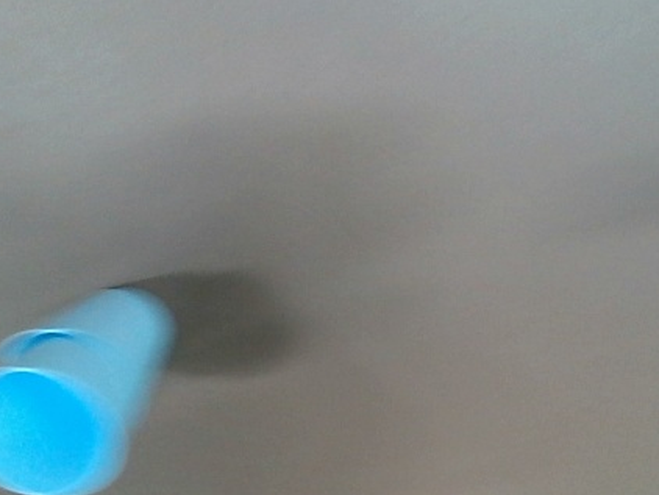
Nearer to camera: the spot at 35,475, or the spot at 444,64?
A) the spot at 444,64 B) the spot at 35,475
B) the spot at 35,475
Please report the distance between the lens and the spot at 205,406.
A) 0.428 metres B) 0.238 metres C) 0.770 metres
A) 0.428 metres
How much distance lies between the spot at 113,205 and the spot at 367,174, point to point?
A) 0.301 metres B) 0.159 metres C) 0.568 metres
B) 0.159 metres
